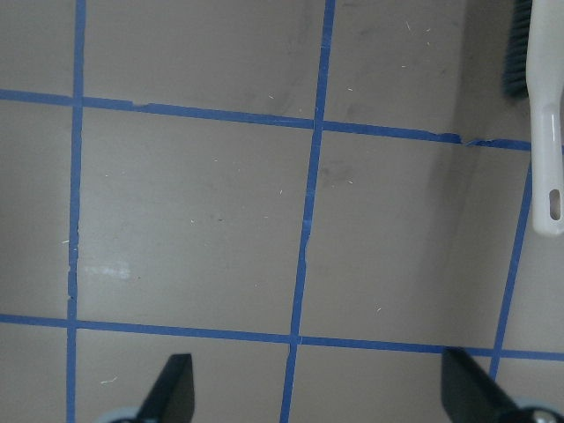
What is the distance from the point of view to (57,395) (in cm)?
46.3

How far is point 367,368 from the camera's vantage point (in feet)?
1.549

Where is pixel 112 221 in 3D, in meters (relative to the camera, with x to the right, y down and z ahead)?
(-0.180, 0.009, 0.432)

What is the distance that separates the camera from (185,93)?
413 millimetres

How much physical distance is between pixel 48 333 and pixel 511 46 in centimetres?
58.1

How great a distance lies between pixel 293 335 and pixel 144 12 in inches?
14.56

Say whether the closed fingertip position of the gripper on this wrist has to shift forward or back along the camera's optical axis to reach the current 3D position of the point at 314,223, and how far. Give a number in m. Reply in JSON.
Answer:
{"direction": "forward", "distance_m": 0.280}

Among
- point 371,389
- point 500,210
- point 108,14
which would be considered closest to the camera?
point 108,14

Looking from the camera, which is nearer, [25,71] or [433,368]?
[25,71]

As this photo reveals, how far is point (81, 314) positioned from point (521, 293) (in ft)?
1.616

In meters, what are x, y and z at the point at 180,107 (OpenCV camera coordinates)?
(-0.104, -0.107, 0.415)

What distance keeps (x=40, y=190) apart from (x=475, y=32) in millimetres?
476

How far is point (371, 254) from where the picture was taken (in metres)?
0.449

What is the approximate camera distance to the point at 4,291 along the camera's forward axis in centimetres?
44.0

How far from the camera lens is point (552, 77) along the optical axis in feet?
1.225

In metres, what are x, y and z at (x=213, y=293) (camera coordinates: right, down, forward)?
(-0.076, 0.088, 0.449)

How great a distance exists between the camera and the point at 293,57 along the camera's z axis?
41.1cm

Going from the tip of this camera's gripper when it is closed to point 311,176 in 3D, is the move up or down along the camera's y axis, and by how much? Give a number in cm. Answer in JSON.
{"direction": "up", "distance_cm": 9.6}

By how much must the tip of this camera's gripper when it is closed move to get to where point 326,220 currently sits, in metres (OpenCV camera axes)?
(0.035, -0.050, 0.280)

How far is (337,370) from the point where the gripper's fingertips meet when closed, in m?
0.338

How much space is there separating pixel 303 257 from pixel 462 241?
0.176 meters

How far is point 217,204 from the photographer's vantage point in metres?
0.433

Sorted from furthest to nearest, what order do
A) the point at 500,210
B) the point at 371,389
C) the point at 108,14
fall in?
1. the point at 371,389
2. the point at 500,210
3. the point at 108,14

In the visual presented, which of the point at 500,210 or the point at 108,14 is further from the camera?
the point at 500,210

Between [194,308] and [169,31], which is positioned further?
[194,308]

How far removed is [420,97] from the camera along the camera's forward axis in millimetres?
423

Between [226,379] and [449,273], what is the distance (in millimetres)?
279
